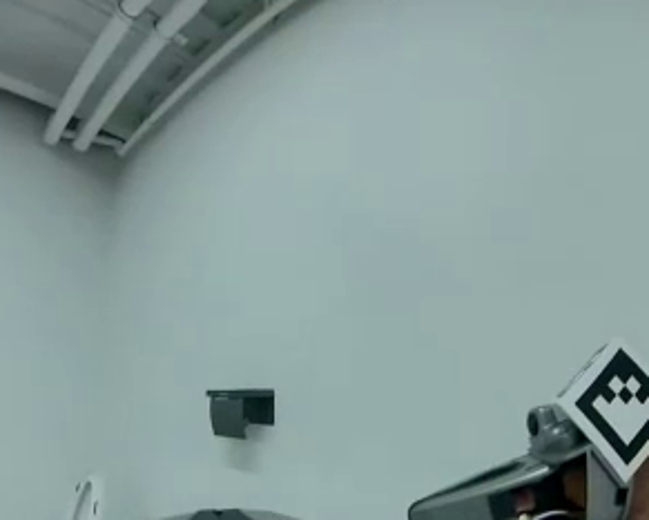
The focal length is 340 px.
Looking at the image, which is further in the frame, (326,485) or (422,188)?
(422,188)

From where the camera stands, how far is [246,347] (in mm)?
972

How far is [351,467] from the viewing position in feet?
2.305

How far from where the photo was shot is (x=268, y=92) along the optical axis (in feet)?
4.206

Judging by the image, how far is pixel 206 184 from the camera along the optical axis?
132.4 cm

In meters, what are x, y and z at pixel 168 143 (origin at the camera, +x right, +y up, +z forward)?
(-0.759, 0.634, 1.622)

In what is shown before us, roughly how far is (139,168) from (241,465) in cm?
168.6

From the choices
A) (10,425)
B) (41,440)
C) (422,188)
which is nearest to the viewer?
(422,188)

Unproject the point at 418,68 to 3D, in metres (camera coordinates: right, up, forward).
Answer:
(0.279, 0.535, 0.958)

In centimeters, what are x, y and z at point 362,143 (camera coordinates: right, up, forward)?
(11.1, 32.1, 98.1)

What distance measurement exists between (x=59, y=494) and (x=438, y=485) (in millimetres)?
1643

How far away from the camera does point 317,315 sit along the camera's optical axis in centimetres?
88.4

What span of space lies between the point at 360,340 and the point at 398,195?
0.364 metres

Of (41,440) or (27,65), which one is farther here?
(27,65)

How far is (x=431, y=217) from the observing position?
0.815 metres

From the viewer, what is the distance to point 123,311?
1.429m

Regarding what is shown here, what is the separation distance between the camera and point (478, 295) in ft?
2.330

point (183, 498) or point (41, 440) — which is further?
point (41, 440)

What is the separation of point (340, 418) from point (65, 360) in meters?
1.411

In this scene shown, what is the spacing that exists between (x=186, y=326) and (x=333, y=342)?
1.997ft

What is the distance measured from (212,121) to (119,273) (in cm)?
90.5

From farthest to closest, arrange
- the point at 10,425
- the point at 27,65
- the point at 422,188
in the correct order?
the point at 27,65 → the point at 10,425 → the point at 422,188

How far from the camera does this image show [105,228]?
5.666 feet
